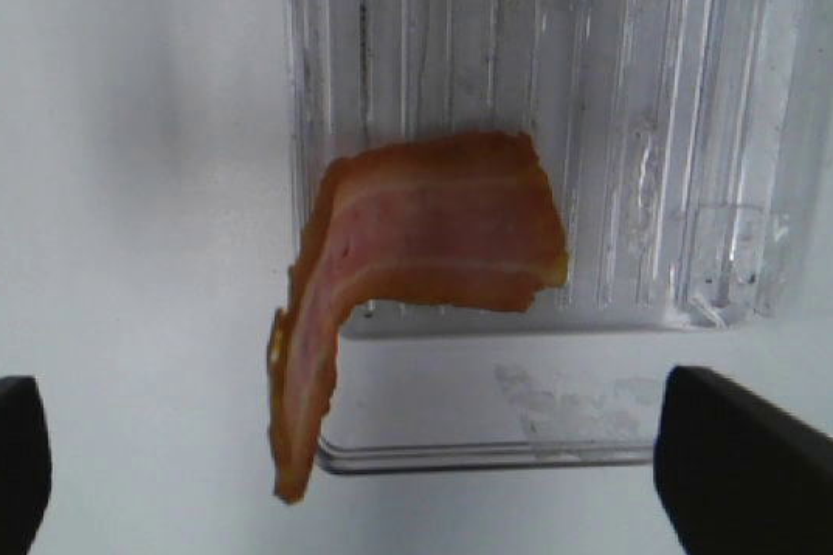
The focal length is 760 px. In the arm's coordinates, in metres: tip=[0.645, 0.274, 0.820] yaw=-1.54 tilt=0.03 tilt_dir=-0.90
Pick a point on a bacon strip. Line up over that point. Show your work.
Bacon strip: at (450, 220)
Where the gripper would land: (340, 264)
Error right in the picture: about 0.029 m
Error up in the picture: about 0.004 m
Picture right, in the arm's axes = (cos(yaw), sin(yaw)) = (cos(-1.54), sin(-1.54)) = (0.031, -1.000)
Picture up, in the arm's axes = (-sin(yaw), cos(yaw)) = (1.000, 0.031)
Move = error right * picture right + error up * picture up = 0.029 * (0.031, -1.000) + 0.004 * (1.000, 0.031) = (0.005, -0.029) m
New position = tip + move = (0.645, 0.274) + (0.005, -0.029) = (0.650, 0.245) m
Length of the move = sqrt(0.005^2 + (-0.029)^2) = 0.029 m
Lined up to begin with (within 0.02 m)? 0.029 >= 0.02, so no
